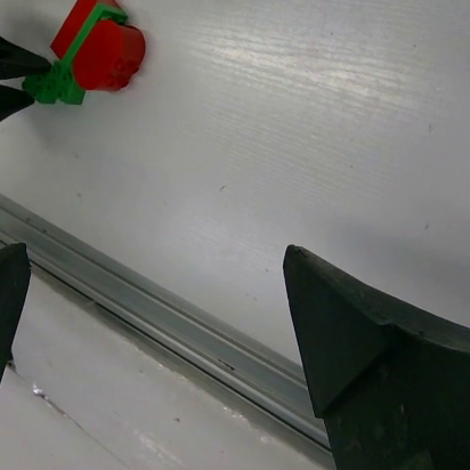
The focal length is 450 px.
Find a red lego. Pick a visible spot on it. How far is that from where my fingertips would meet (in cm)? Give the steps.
Where the fingertips would meet: at (154, 255), depth ≈ 14.9 cm
Red lego: at (110, 57), depth ≈ 36.5 cm
Ahead = object depth − fingertip depth = 36.5 − 14.9 = 21.6 cm
Right of the fingertips ≈ -4.5 cm
Down from the fingertips ≈ -13.3 cm
Straight-line distance = √(ahead² + right² + down²) = √(21.6² + (-4.5)² + (-13.3)²) = 25.8 cm
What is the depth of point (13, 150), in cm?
49.9
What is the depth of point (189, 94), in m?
0.364
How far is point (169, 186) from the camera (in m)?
0.388
